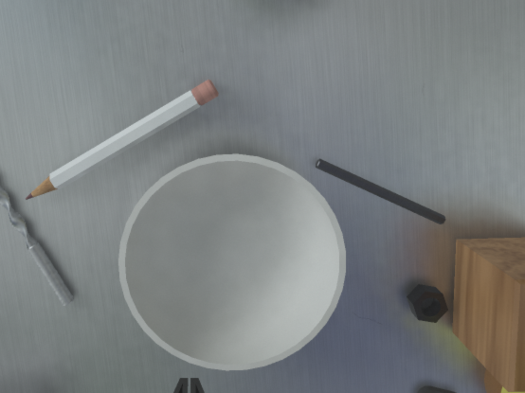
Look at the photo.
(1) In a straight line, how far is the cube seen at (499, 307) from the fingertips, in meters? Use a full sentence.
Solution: From the fingertips, the distance to the cube seen at (499, 307) comes to 0.152 m.
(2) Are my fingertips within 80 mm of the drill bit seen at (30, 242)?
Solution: no
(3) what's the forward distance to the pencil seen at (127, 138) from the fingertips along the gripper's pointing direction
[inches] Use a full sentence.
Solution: The forward offset of the pencil seen at (127, 138) from the gripper's fingertips along the gripper's pointing direction is 4.0 in.
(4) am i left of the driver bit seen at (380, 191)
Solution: yes
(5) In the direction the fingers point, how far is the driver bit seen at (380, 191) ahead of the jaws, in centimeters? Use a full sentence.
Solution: The forward distance from the fingertips along the gripper's axis to the driver bit seen at (380, 191) is 10.4 cm.
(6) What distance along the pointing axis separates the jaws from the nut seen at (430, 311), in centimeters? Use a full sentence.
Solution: The along-axis distance from the fingertips to the nut seen at (430, 311) works out to 10.4 cm.
